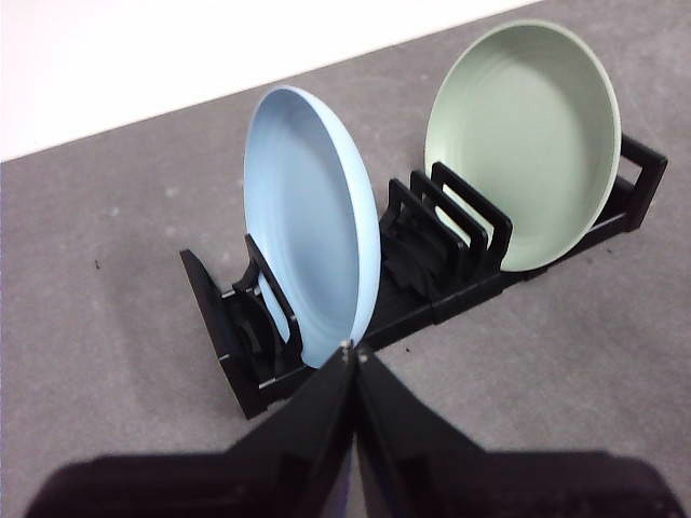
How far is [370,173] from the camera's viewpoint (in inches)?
22.63

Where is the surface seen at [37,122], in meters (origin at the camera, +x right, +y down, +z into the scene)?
(-0.416, -0.181, 0.646)

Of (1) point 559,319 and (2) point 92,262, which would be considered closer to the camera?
(1) point 559,319

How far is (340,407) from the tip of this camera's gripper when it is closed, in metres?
0.02

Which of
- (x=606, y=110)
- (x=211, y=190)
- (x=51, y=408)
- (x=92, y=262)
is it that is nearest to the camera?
(x=606, y=110)

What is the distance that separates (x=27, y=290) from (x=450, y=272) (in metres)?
0.41

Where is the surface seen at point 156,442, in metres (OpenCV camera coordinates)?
(-0.145, 0.135, 0.362)

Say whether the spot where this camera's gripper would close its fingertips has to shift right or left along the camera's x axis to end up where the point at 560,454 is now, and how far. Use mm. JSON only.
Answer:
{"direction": "right", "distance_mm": 23}

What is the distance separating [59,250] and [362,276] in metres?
0.40

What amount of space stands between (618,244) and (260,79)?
55.6cm

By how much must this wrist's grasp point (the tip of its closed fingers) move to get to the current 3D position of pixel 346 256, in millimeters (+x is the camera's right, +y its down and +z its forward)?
(-6, -32, 215)

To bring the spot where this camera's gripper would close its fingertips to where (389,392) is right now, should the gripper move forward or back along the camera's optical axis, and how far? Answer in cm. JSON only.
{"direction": "back", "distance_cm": 2.4}

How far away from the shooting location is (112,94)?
671 millimetres

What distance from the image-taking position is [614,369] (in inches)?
14.63

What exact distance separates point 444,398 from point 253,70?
584mm

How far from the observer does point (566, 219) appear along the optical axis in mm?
381

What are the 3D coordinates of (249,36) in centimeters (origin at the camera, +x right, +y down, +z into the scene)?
(-15.0, -32.3, 71.0)

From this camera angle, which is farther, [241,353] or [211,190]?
[211,190]

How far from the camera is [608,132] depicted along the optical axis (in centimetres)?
34.3

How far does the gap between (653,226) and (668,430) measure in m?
0.21

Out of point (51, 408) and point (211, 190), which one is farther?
point (211, 190)

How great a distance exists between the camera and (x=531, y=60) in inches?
15.68

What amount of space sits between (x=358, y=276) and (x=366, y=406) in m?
0.18

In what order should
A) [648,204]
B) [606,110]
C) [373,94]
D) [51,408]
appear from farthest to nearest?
[373,94], [648,204], [51,408], [606,110]

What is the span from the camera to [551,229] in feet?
1.30

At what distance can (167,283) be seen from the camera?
47.5 centimetres

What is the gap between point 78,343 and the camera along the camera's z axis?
431 mm
